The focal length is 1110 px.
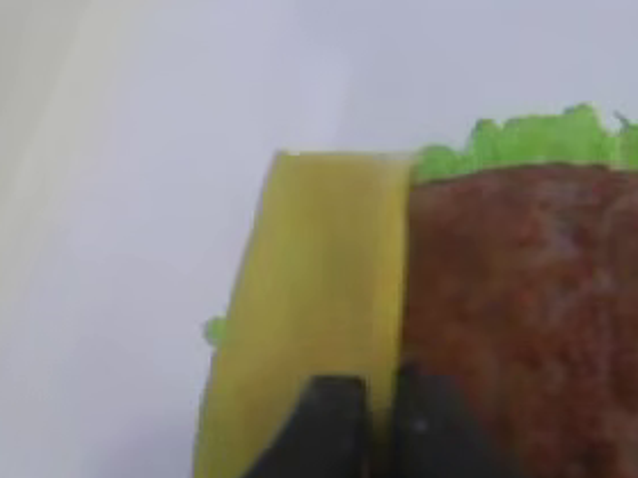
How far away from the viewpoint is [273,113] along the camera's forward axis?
24.4 centimetres

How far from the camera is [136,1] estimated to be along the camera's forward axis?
10.66 inches

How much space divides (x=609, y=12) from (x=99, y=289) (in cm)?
12.9

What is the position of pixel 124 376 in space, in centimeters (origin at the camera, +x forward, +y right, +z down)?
(25.1, -4.3, 3.0)

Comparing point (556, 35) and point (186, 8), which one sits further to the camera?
point (186, 8)

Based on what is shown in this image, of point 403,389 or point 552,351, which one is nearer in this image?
point 403,389

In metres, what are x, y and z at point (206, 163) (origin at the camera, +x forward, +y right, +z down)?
(0.251, -0.025, -0.017)

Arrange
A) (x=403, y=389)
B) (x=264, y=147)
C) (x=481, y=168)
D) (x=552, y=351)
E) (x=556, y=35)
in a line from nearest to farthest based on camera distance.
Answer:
(x=403, y=389) → (x=552, y=351) → (x=481, y=168) → (x=556, y=35) → (x=264, y=147)

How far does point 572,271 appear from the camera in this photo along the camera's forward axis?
0.15 metres

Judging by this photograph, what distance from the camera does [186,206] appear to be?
0.825 feet

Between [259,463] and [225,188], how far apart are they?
154 mm

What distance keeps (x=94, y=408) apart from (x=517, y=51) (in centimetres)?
12.2

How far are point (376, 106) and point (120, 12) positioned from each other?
0.253 ft

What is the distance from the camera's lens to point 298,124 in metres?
0.24

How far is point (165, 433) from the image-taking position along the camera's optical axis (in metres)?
0.24

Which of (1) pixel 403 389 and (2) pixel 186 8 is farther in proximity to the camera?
(2) pixel 186 8

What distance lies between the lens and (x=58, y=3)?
27.1 cm

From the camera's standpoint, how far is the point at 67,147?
0.27m

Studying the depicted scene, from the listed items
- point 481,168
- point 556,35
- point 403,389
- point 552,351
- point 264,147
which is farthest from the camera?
point 264,147

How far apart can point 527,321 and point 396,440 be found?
0.06 meters

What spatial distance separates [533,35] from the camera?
0.710ft

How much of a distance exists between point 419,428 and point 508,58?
0.13 m

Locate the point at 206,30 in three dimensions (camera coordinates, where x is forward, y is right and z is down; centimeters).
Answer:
(25.8, -2.6, -4.8)
